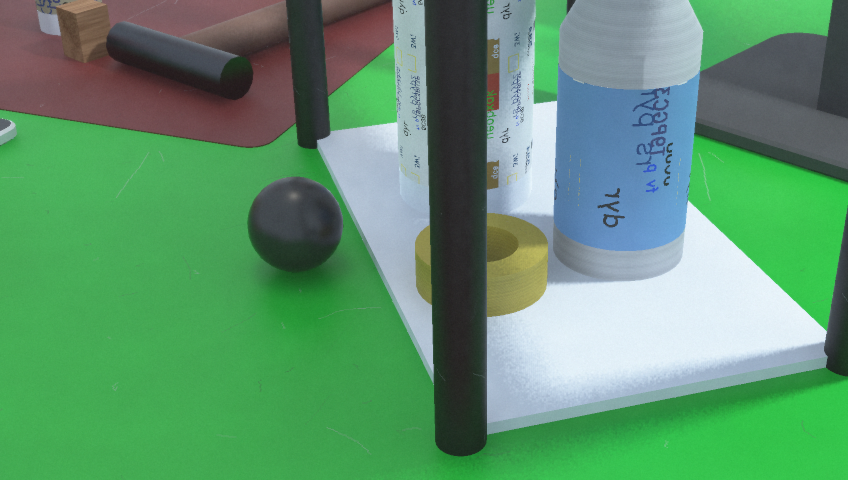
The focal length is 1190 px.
Operator: Depth-wise, point (528, 208) or the block located at (84, 29): which comes first?
Robot: point (528, 208)
Operator: Depth-wise, the hammer located at (203, 46) or the ball located at (295, 224): which comes first?
Robot: ball
Operator: Depth-wise, point (524, 174) or point (630, 427): which comes first?
Robot: point (630, 427)
Operator: Depth-wise, point (293, 155) or point (660, 379): which comes first?
Robot: point (660, 379)
Operator: Depth-wise, point (430, 144) or point (197, 353): which comes first?
Robot: point (430, 144)
Operator: What is the true 3D distance from the hammer located at (203, 46) to the ball located at (295, 224) (millimeters)? Number only.
Robot: 254
